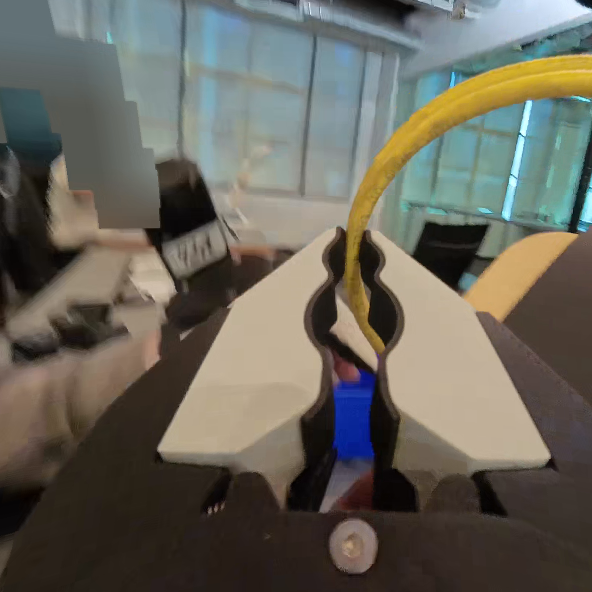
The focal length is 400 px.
range to the spot at (406,381) - 76 mm.
d(the spot at (406,381), the spot at (215,417)) - 35 mm.
farther from viewpoint the spot at (49,446) vs the spot at (495,457) - The spot at (49,446).
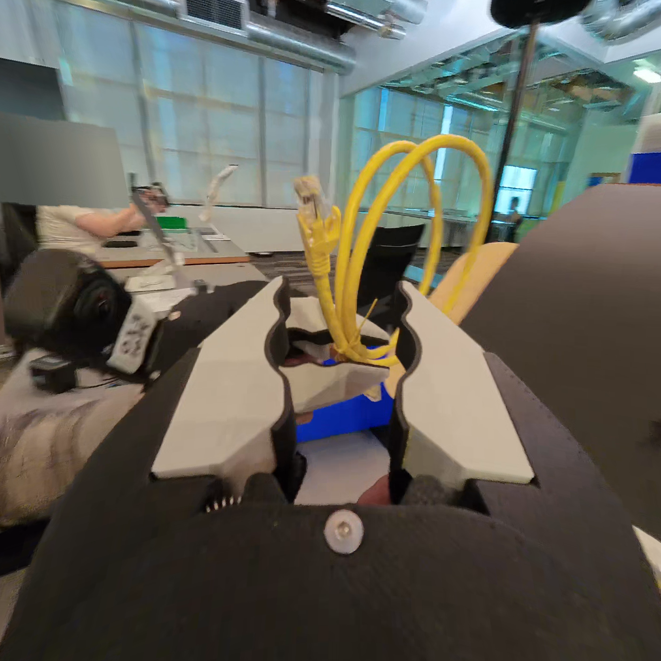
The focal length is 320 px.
range to the spot at (256,12) - 3444 mm.
d(the spot at (354,81), the spot at (584,527)) - 5470 mm.
farther from viewpoint the spot at (35,477) vs the spot at (118,234) - The spot at (118,234).
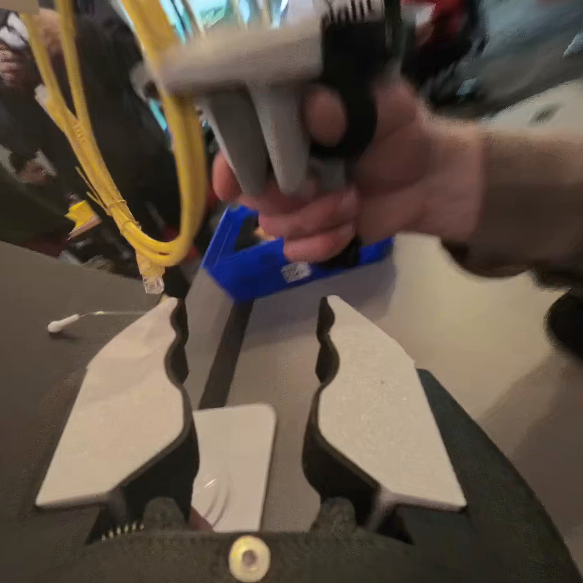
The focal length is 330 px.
range to the spot at (325,229) - 208 mm.
d(the blue bin located at (263,269), the spot at (158,133)) - 1060 mm.
farther from viewpoint the spot at (437,171) vs the blue bin located at (263,269) - The blue bin located at (263,269).
